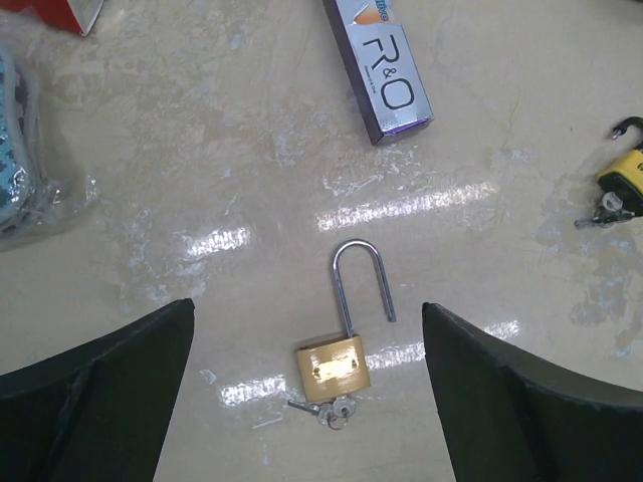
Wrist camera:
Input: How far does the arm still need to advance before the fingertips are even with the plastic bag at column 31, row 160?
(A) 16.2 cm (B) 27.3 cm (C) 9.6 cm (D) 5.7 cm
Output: A
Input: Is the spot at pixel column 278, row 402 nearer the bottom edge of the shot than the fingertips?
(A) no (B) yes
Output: B
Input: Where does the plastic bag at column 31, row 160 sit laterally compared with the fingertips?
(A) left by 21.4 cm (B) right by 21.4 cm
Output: A
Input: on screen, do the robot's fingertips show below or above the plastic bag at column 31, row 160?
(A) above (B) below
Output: B
